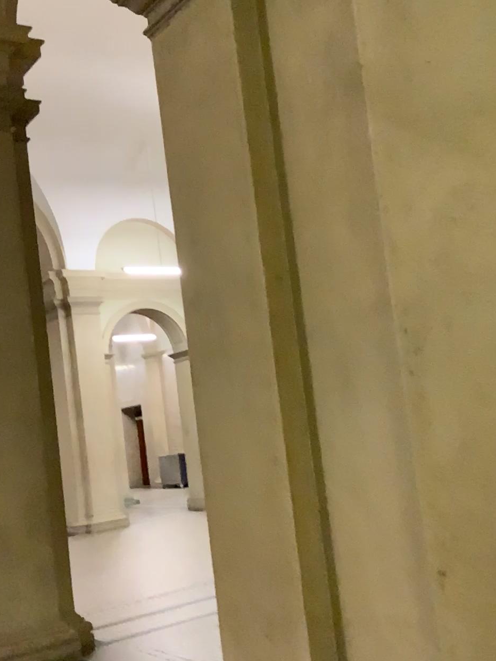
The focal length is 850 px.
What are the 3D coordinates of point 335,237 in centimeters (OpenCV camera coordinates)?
(27, -28, 260)

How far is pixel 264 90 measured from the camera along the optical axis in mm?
2818

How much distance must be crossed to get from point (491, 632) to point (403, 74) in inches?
55.9

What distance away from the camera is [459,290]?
2.08 meters

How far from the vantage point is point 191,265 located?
3.05 metres

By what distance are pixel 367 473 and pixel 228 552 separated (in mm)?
720

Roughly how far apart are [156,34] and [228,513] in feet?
5.97

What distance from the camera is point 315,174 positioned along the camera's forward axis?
2674mm

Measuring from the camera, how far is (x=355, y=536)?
2554 millimetres

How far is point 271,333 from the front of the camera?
2.76m

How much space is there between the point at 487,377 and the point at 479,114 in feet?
2.05

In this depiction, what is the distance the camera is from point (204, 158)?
118 inches

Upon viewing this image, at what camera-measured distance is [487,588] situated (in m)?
2.03

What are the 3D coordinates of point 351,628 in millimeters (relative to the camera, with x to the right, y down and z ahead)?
(321, 923, 2589)

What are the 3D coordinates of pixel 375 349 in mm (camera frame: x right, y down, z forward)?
(365, 55, 2415)

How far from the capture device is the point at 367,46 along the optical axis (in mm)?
2297
